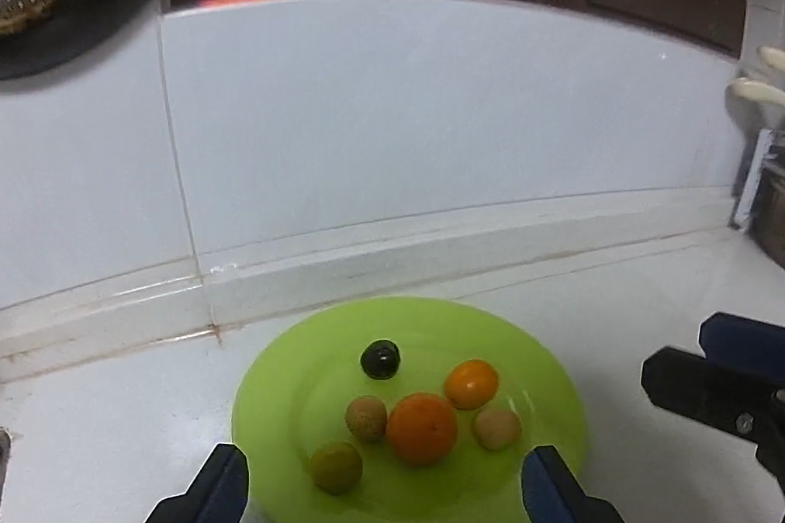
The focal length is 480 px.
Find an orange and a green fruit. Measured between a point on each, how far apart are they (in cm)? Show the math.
Orange: pixel (422, 427), depth: about 25.3 cm
Green fruit: pixel (336, 469), depth: about 24.4 cm
Gap across the image: about 5.0 cm
Depth gap = 25.3 - 24.4 = 0.9 cm
Total distance = sqrt(gap across the image^2 + depth gap^2) = sqrt(5.0^2 + 0.9^2) = 5.1 cm
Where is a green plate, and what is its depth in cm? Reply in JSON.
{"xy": [457, 511], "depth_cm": 24.0}
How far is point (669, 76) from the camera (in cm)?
39.4
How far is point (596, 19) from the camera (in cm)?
34.3
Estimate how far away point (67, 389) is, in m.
0.315
